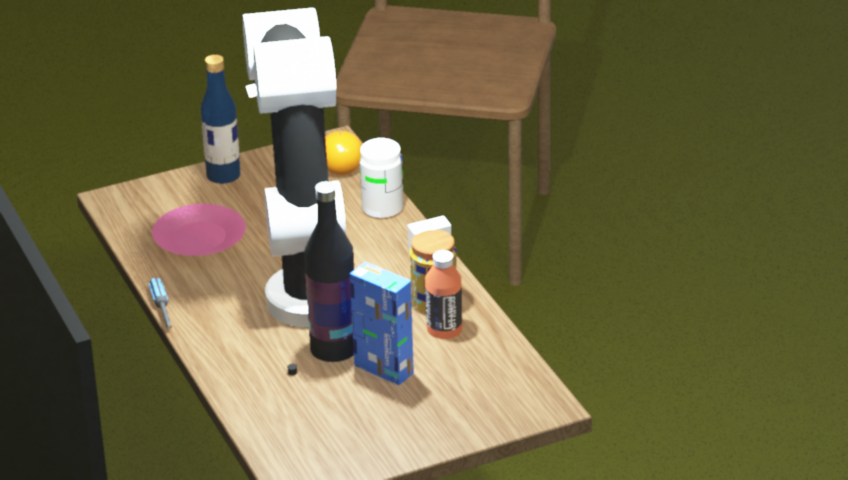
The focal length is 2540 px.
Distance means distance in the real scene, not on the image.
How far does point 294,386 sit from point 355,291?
18.2cm

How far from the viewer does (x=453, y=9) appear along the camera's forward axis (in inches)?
266.10

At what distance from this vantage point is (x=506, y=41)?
567.9cm

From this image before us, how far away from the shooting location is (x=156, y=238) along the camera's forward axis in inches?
166.64

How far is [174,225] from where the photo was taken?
168.50 inches

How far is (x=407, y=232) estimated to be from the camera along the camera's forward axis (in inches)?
167.75

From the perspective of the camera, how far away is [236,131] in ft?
14.326

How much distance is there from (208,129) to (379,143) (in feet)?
1.002

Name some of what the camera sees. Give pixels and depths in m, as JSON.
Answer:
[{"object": "plate", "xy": [198, 229], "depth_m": 4.275}]

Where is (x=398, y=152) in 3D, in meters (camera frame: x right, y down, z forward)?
(-0.043, -0.146, 4.246)

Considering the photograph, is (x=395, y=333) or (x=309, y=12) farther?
(x=309, y=12)

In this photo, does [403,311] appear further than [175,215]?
No

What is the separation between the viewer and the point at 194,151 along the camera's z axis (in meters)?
6.194

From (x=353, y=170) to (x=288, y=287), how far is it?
410 mm

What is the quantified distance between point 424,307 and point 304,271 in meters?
0.202

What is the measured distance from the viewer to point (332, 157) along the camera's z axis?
14.336ft

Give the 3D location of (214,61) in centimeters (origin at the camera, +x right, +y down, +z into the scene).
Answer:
(-35.4, -30.2, 429.0)

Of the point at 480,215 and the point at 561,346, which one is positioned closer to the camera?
the point at 561,346
